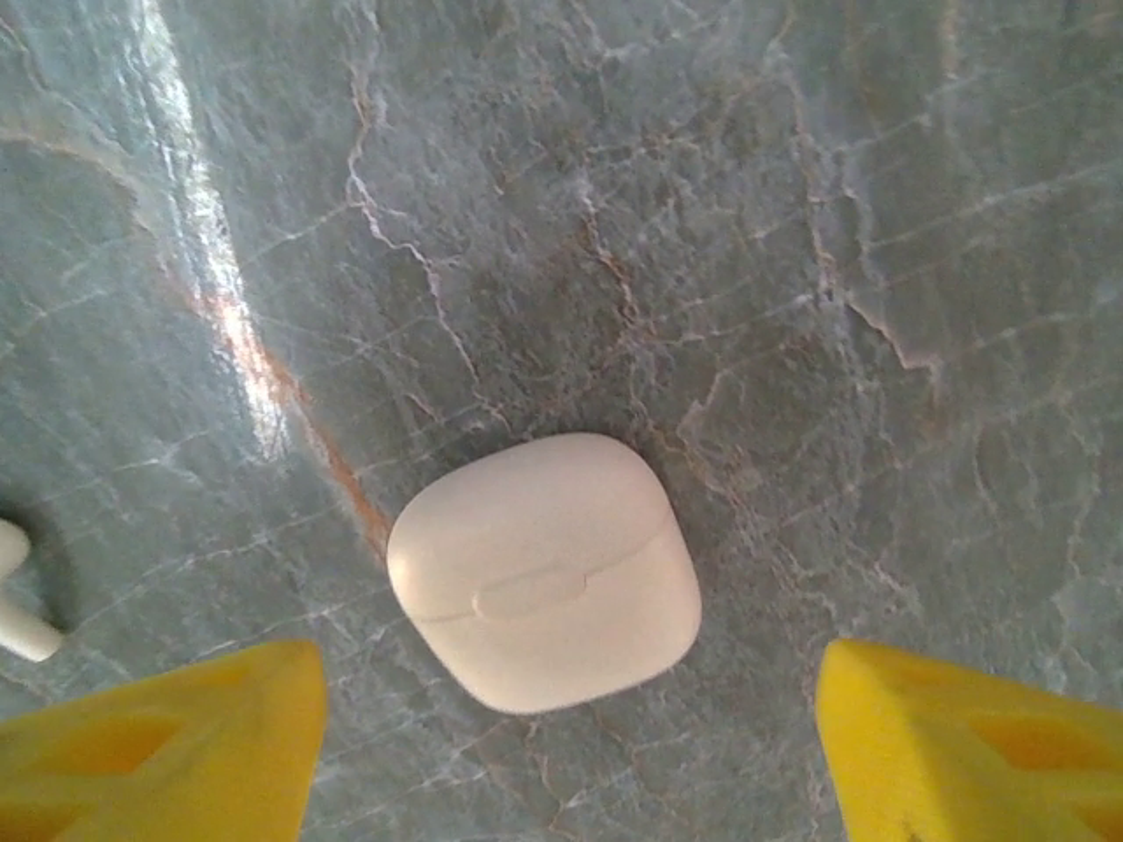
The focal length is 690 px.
### Measured side to side, is the white charging case larger than 0.1 metres? (Y/N)
N

### Range to the white charging case, in m? Digits only.
0.098

